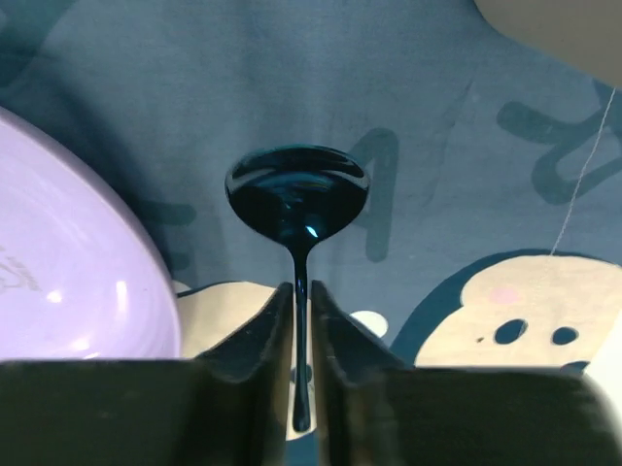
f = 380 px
Of the surface at (140, 270) and the dark glossy spoon at (296, 190), the more distant from the viewpoint is the surface at (140, 270).
The surface at (597, 265) is at a depth of 181 millimetres.
In the comparison between the surface at (57, 333) and the surface at (184, 157), the closer to the camera is the surface at (184, 157).
Looking through the camera, the surface at (303, 235) is about 139 millimetres away.
